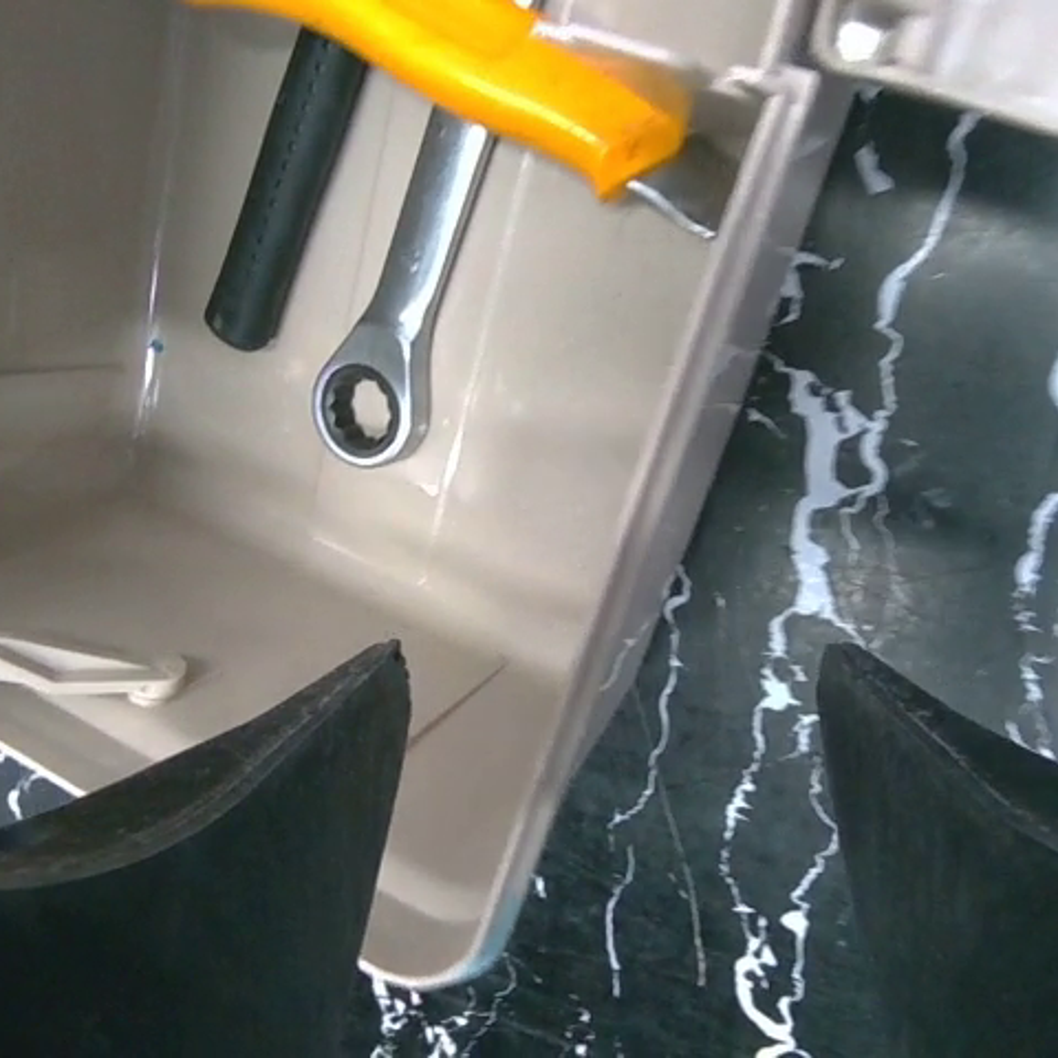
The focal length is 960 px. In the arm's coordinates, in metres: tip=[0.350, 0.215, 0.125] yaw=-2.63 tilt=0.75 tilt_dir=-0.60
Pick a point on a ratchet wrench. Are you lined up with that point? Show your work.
Ratchet wrench: at (402, 287)
Going straight down, the gripper lands at: (572, 651)
Error right in the picture: about -0.092 m
Error up in the picture: about 0.059 m
Picture right, in the arm's axes = (cos(yaw), sin(yaw)) = (cos(-2.63), sin(-2.63)) = (-0.872, -0.490)
Picture up, in the arm's axes = (-sin(yaw), cos(yaw)) = (0.490, -0.872)
Move = error right * picture right + error up * picture up = -0.092 * (-0.872, -0.490) + 0.059 * (0.490, -0.872) = (0.109, -0.006) m
Target = tip + move = (0.350, 0.215) + (0.109, -0.006) = (0.459, 0.209) m
Distance to move = sqrt(0.109^2 + (-0.006)^2) = 0.109 m
Lined up (within 0.02 m)? 0.109 >= 0.02, so no
